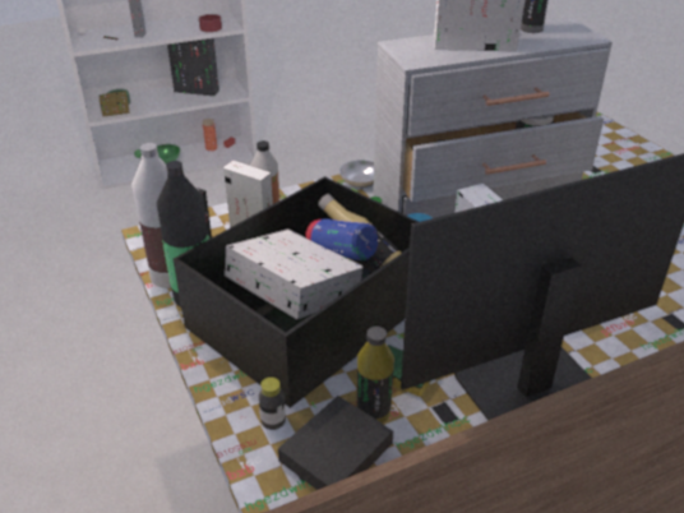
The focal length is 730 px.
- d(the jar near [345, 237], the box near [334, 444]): 0.38 m
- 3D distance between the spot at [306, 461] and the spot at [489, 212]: 0.47 m
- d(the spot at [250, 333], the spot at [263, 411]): 0.13 m
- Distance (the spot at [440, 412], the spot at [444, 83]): 0.62 m
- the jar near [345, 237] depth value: 1.35 m
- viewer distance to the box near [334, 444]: 1.16 m
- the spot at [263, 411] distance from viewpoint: 1.20 m
